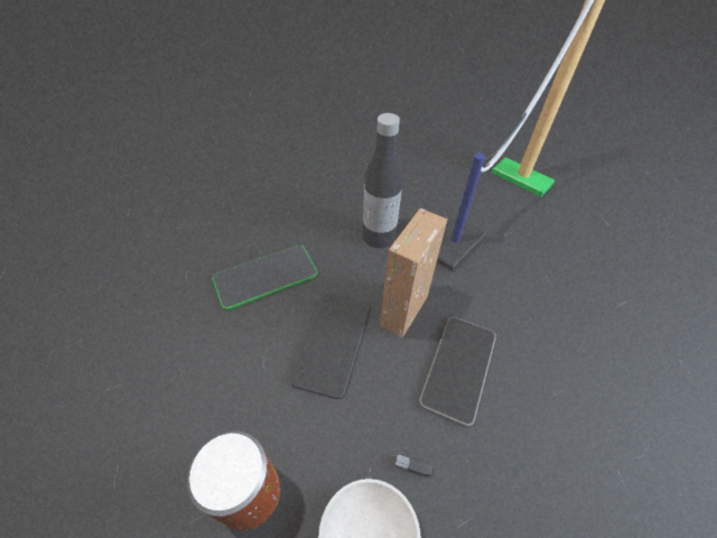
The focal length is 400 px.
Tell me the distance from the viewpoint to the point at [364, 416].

52.4 centimetres

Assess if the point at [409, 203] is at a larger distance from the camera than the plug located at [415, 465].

yep

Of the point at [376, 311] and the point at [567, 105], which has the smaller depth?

the point at [376, 311]

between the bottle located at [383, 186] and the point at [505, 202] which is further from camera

the point at [505, 202]

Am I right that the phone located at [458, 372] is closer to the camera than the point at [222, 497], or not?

nope

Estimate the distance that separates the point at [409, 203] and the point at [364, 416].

42.6 centimetres

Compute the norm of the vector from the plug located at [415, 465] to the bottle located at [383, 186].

38.1 centimetres

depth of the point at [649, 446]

50.6 centimetres

